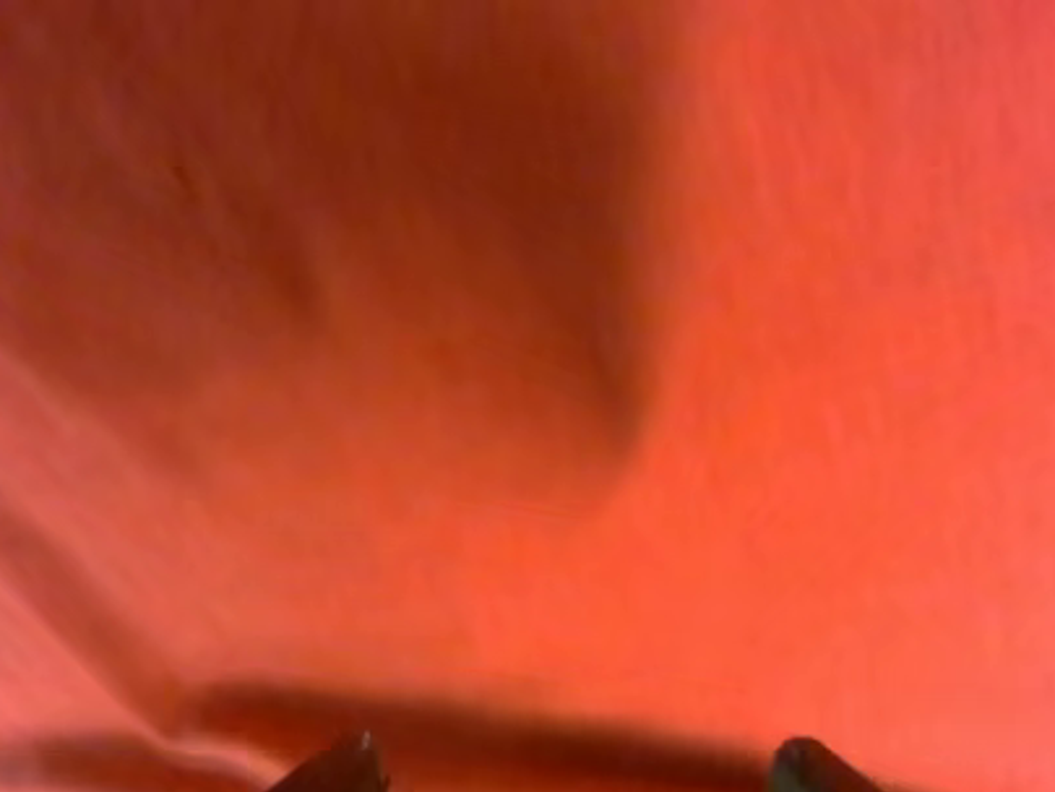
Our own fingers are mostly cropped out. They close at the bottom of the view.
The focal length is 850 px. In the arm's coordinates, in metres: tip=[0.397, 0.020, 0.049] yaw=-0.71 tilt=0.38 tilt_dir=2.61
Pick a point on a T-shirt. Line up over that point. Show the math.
T-shirt: at (613, 389)
Going straight down, the gripper lands at: (697, 528)
Error right in the image ≈ -0.015 m
Error up in the image ≈ 0.022 m
Image right, in the arm's axes = (cos(yaw), sin(yaw)) = (cos(-0.71), sin(-0.71)) = (0.758, -0.652)
Image up, in the arm's axes = (-sin(yaw), cos(yaw)) = (0.652, 0.758)
Move = error right * image right + error up * image up = -0.015 * (0.758, -0.652) + 0.022 * (0.652, 0.758) = (0.003, 0.026) m
Goal = tip + move = (0.397, 0.020) + (0.003, 0.026) = (0.400, 0.046) m
Distance to move = sqrt(0.003^2 + 0.026^2) = 0.026 m
Lined up before moving (within 0.02 m)? 0.026 >= 0.02, so no
